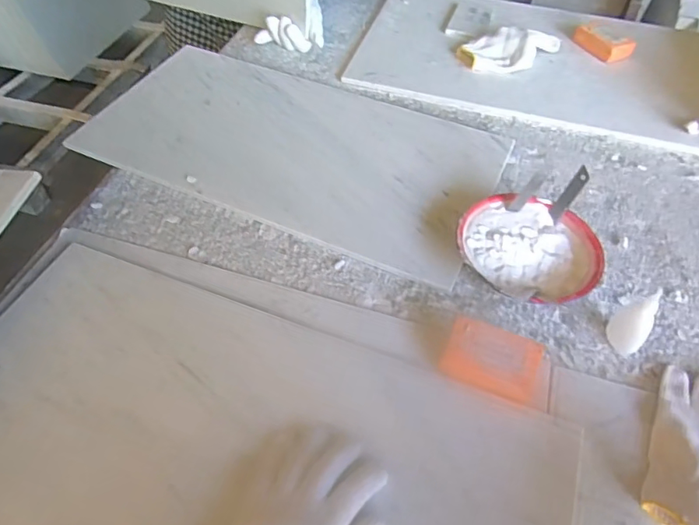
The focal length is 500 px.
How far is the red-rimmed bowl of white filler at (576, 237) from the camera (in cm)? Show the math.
Edges: (458, 248), (603, 248)
True size ≈ 17.7 cm
Apparent size = 603 - 458 = 145 px
Distance = focal length × true size / apparent size = 500 × 17.7 / 145 = 61.0 cm
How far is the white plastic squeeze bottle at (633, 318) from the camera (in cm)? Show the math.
Edges: (660, 288), (623, 356)
True size ≈ 8.2 cm
Apparent size = √((660 - 623)² + (356 - 288)²) = 77 px
Distance = focal length × true size / apparent size = 500 × 8.2 / 77 = 53.2 cm
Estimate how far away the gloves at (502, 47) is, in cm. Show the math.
Edges: (456, 49), (559, 49)
True size ≈ 18.4 cm
Apparent size = 559 - 456 = 103 px
Distance = focal length × true size / apparent size = 500 × 18.4 / 103 = 89.3 cm
